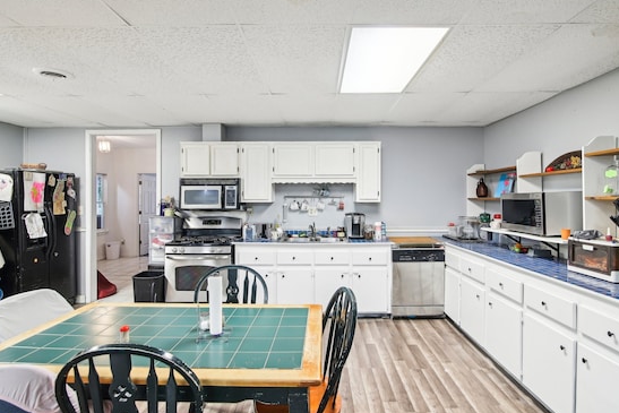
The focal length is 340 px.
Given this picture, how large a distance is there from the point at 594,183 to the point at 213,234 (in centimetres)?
403

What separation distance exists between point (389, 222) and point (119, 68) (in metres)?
3.48

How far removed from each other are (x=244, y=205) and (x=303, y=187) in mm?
838

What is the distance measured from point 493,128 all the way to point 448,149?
60cm

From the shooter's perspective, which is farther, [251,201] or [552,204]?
[251,201]

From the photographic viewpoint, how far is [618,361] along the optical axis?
167 cm

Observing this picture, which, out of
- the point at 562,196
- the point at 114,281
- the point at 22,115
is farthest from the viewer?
the point at 114,281

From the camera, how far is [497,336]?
2.77m

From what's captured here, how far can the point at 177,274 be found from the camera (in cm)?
415

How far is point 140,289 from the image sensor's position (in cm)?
409

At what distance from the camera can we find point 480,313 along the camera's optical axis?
3.06 m

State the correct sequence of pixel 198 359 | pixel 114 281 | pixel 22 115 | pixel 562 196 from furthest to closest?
pixel 114 281, pixel 22 115, pixel 562 196, pixel 198 359

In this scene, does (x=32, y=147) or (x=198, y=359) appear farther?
(x=32, y=147)

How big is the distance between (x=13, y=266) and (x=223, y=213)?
2.24 m

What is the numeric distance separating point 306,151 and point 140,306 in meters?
2.69

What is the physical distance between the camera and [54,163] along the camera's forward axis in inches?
184

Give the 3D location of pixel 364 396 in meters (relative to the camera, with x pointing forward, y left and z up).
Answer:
(2.45, -0.40, -1.35)

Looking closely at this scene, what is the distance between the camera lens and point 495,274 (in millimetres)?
2820

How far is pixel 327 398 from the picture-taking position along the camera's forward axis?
157cm

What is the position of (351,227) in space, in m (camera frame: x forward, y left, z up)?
(4.30, -0.53, -0.27)

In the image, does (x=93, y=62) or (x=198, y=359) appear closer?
(x=198, y=359)

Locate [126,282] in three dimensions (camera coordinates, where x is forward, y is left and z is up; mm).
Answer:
(5752, 3043, -1254)

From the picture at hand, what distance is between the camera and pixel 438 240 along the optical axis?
13.8 feet
